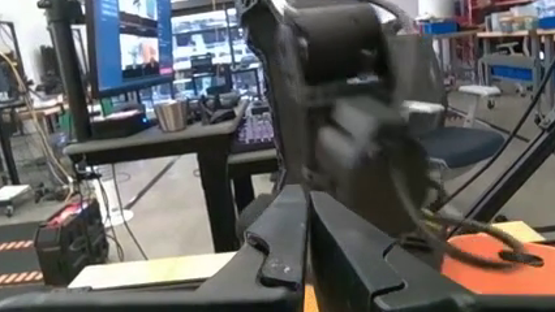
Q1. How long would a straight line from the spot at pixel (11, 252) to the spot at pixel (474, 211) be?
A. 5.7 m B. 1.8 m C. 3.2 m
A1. C

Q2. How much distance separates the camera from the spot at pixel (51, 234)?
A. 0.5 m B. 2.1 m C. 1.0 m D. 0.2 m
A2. B

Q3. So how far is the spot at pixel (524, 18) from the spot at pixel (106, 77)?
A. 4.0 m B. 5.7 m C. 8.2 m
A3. A

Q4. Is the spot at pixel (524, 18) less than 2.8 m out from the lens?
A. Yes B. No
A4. B

